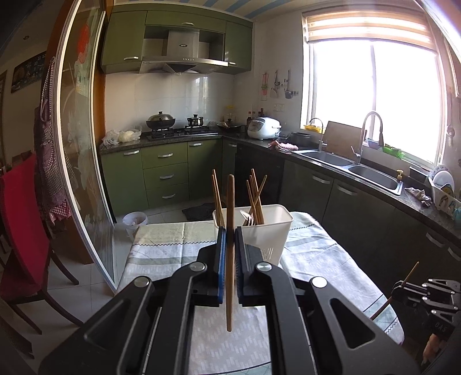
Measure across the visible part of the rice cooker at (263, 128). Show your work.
Real size ≈ 32.5 cm
Edges: (247, 128), (280, 128)
Apparent size = 280 - 247 = 33 px
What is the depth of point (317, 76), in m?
1.392
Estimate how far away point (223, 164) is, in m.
1.978
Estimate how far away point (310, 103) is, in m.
1.555
